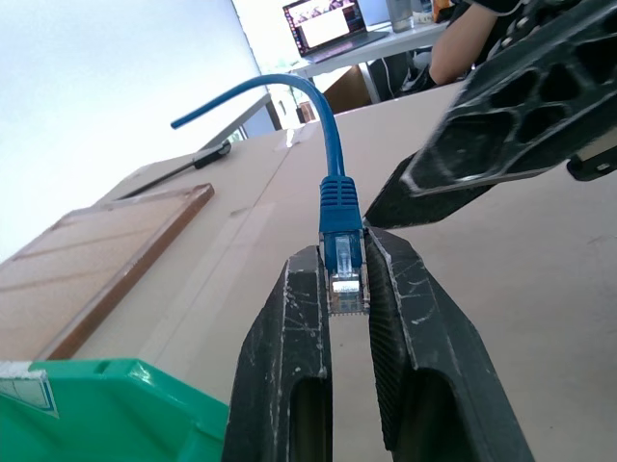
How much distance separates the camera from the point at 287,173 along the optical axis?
48.5cm

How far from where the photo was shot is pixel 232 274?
34.0 cm

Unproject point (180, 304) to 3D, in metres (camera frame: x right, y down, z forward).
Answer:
(-0.111, 0.062, 0.332)

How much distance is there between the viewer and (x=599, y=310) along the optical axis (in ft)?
0.602

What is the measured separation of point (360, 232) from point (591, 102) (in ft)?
0.176

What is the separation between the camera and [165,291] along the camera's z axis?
1.188ft

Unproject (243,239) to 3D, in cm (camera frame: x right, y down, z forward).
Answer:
(-6.5, 0.6, 38.6)

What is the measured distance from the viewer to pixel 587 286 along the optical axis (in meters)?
0.197

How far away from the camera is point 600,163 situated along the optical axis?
86mm

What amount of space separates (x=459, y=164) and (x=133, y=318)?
0.335 metres

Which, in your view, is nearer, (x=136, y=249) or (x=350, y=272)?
(x=350, y=272)

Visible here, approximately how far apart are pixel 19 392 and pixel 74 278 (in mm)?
254

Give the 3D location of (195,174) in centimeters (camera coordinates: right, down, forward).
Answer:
(-18.6, -9.7, 62.9)

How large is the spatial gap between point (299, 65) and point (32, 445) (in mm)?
1448

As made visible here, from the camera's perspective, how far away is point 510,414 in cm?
5.4

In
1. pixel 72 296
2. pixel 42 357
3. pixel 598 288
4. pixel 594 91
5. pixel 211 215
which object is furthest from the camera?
pixel 211 215

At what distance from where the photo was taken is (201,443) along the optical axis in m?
0.159

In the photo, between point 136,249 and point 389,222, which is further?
point 136,249

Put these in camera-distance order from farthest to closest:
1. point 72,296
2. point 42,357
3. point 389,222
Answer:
point 72,296 → point 42,357 → point 389,222

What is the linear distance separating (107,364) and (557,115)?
0.644 feet

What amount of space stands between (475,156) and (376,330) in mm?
43

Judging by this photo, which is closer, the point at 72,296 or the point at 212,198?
the point at 72,296

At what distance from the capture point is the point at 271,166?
1.742ft
